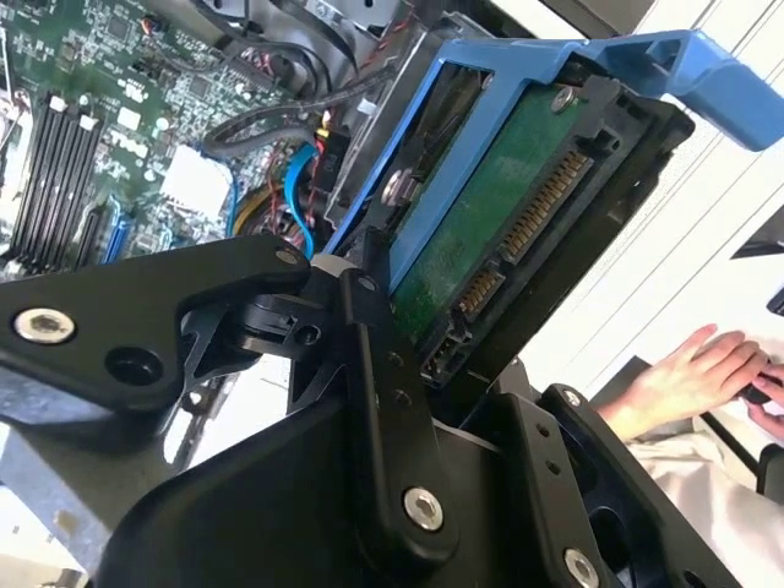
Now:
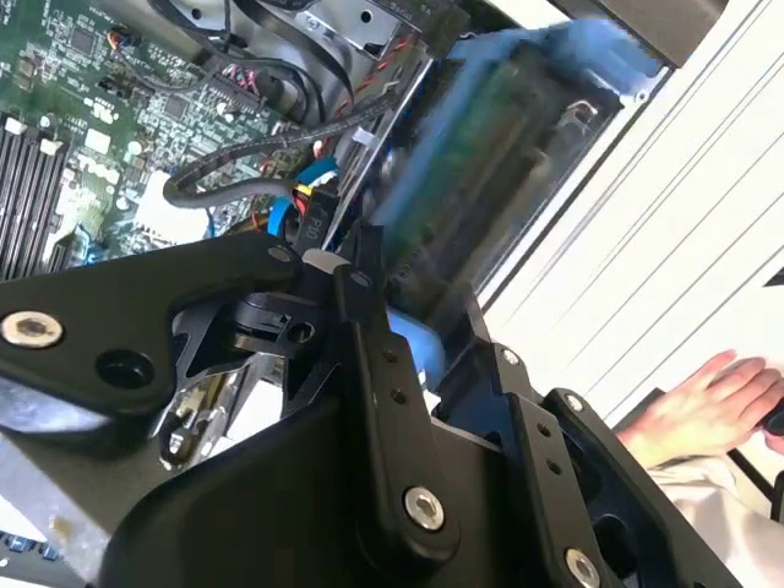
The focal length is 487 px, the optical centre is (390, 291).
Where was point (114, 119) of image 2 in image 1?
[144, 98]
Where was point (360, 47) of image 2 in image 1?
[364, 28]
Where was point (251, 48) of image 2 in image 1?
[266, 34]
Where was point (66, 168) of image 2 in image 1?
[101, 143]
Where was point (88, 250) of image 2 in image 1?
[119, 217]
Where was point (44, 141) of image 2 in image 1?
[83, 117]
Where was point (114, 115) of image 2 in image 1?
[144, 95]
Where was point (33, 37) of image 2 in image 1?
[75, 25]
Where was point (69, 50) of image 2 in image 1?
[106, 36]
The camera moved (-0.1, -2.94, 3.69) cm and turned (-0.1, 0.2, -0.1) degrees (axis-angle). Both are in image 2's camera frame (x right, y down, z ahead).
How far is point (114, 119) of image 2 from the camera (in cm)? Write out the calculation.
Match in image 1: (144, 98)
Lens distortion: small
With the camera's turn undone = (144, 98) rotated by (0.1, -0.2, 0.1) degrees = (142, 96)
Disparity in x = 142 - 114 = 28 px
Pixels from centre = 142 - 390 = -248 px
Depth = (focal length * move right - pixels from centre * move ahead) / disparity = (487 * (-0.1) - (-248) * 3.69) / 28 = (-48.7 - (-915.12)) / 28 = 866.42 / 28 = 30.9 cm
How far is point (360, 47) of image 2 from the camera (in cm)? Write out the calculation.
Match in image 1: (364, 28)
Lens distortion: small
With the camera's turn undone = (364, 28) rotated by (0.1, -0.2, 0.1) degrees = (363, 27)
Disparity in y = 27 - 47 = -20 px
Pixels from centre = 27 - 291 = -264 px
Depth = (focal length * move down - pixels from centre * move ahead) / disparity = (487 * (-2.94) - (-264) * 3.69) / (-20) = (-1431.78 - (-974.16)) / (-20) = -457.62 / (-20) = 22.9 cm
